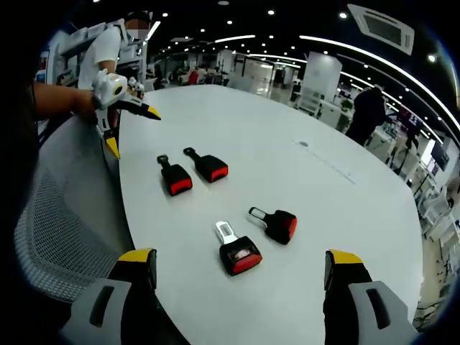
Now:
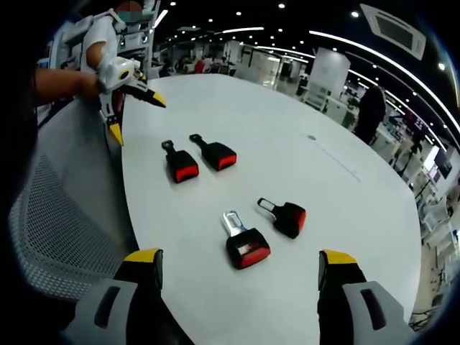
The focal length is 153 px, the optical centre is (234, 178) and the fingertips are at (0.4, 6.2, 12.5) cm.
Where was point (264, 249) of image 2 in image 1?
[255, 256]
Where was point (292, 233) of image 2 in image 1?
[284, 240]
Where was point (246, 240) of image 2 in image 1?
[238, 247]
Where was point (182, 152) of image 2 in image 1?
[177, 166]
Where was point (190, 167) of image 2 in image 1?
[184, 181]
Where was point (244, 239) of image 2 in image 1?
[236, 247]
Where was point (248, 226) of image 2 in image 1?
[240, 234]
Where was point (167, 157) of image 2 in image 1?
[162, 171]
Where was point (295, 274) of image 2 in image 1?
[287, 278]
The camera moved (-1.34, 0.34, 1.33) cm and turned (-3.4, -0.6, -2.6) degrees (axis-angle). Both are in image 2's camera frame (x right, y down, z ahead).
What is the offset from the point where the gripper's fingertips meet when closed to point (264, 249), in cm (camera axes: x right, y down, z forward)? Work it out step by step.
In image 1: (255, 256)
Lens distortion: too large to triangulate
Estimated depth ≈ 19.0 cm
Right of the camera ≈ 4.1 cm
Down from the camera ≈ 9.7 cm
From the fingertips = (right, down, depth) - fingertips = (4.1, 9.7, 19.0) - (0.4, 6.2, 12.5) = (3.7, 3.5, 6.5) cm
Between the fingers? no
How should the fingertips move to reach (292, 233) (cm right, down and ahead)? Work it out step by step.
In image 1: (284, 240)
Lens distortion: too large to triangulate
Estimated depth ≈ 22.4 cm
Right of the camera ≈ 9.4 cm
Down from the camera ≈ 9.0 cm
From the fingertips = (right, down, depth) - fingertips = (9.4, 9.0, 22.4) - (0.4, 6.2, 12.5) = (9.0, 2.8, 9.9) cm
Between the fingers? no
